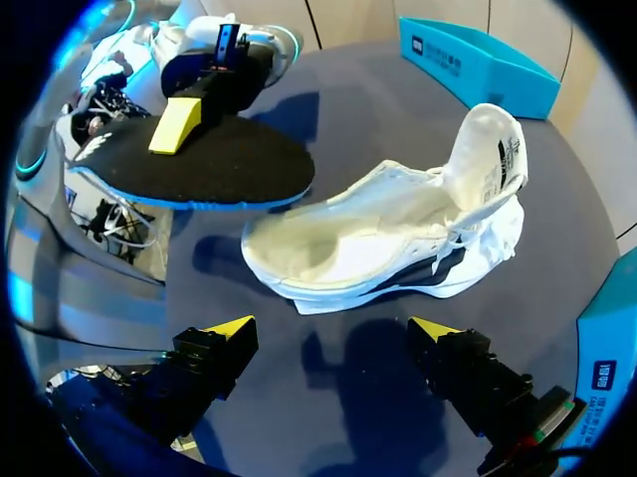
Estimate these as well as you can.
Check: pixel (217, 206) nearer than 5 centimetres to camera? No.
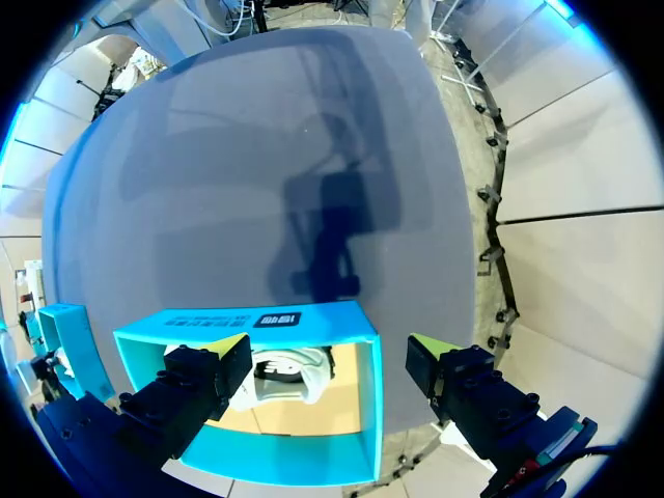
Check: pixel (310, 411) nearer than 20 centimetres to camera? No.
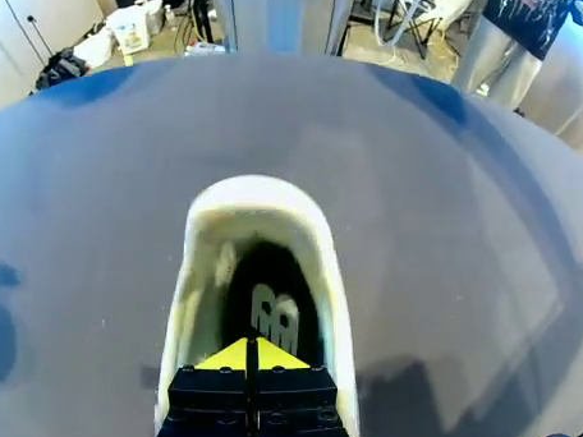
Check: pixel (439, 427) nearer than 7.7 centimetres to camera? No.
